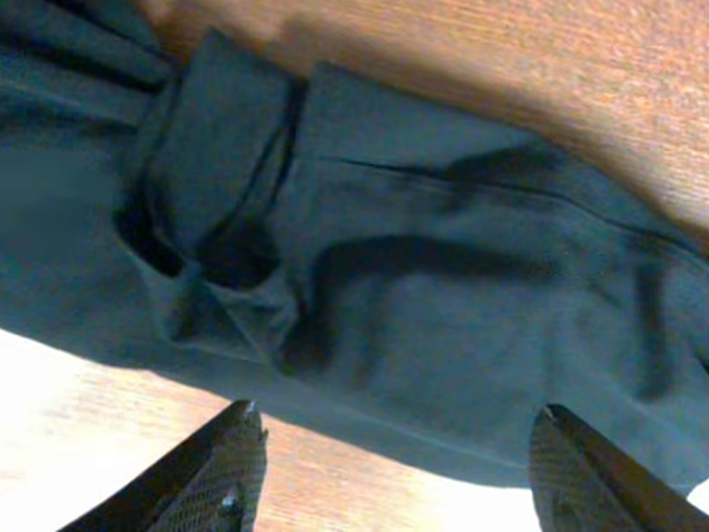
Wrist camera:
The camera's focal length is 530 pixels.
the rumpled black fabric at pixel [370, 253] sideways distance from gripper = Left by 0.012 m
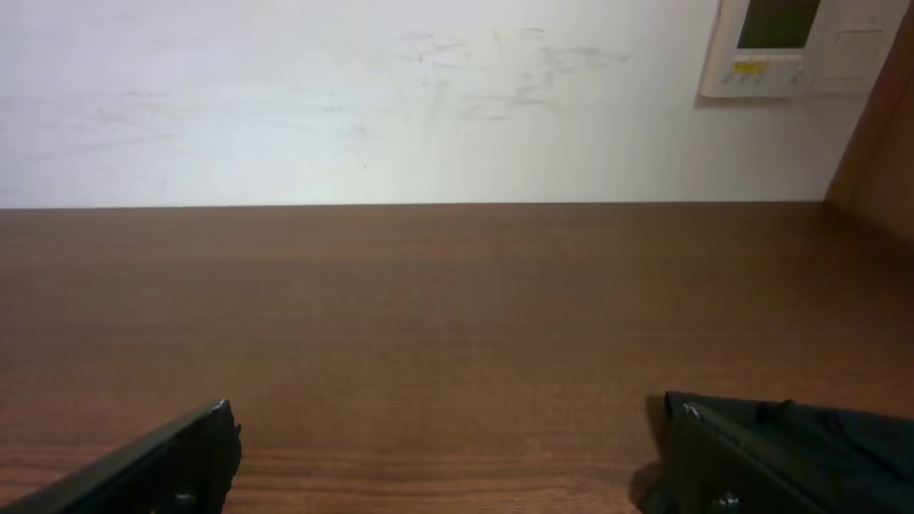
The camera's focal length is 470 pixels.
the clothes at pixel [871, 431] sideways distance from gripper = Right by 0.257 m
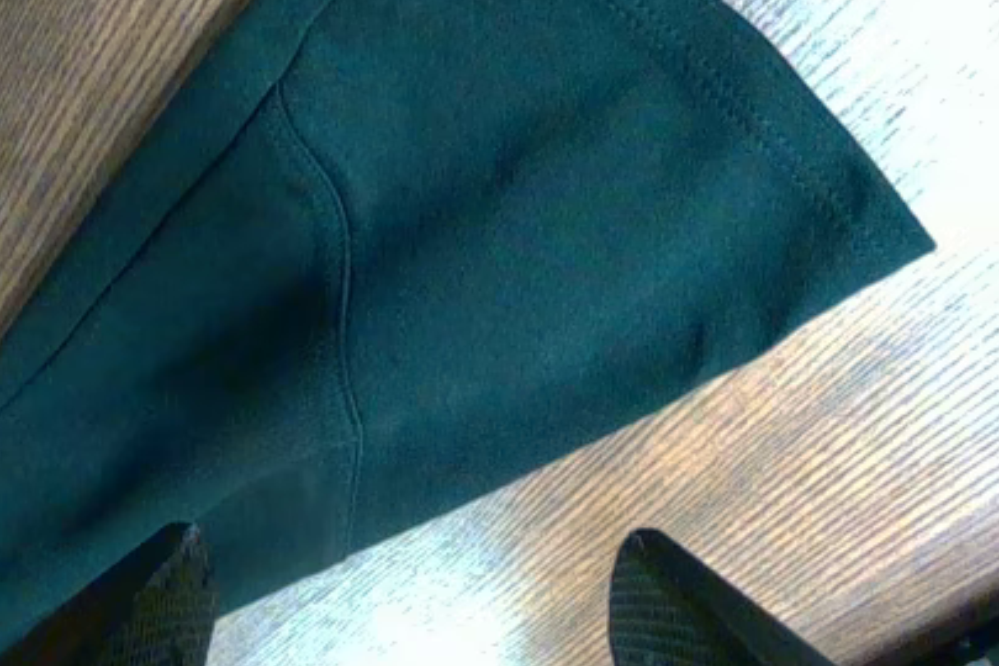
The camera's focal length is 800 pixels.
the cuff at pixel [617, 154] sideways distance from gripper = Right by 0.042 m
